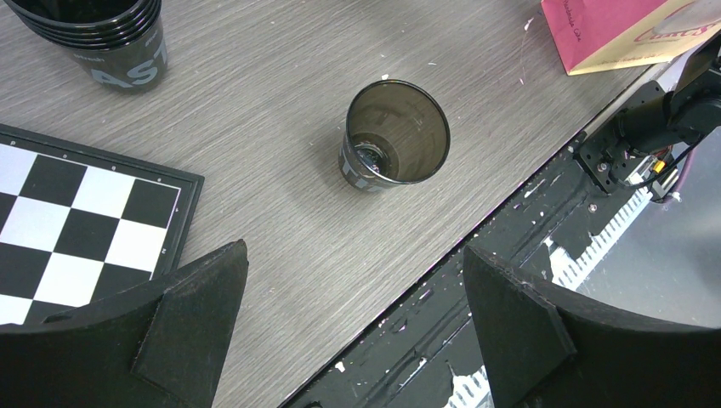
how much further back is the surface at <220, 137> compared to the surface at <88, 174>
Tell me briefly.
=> I'd say 5.5 cm.
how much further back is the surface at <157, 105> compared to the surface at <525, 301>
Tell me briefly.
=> I'd say 24.1 cm.
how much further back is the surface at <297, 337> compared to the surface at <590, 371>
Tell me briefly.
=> I'd say 26.3 cm.
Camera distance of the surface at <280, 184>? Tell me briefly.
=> The depth is 35.2 cm.
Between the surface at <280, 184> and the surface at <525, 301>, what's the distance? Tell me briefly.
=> About 28.8 cm.
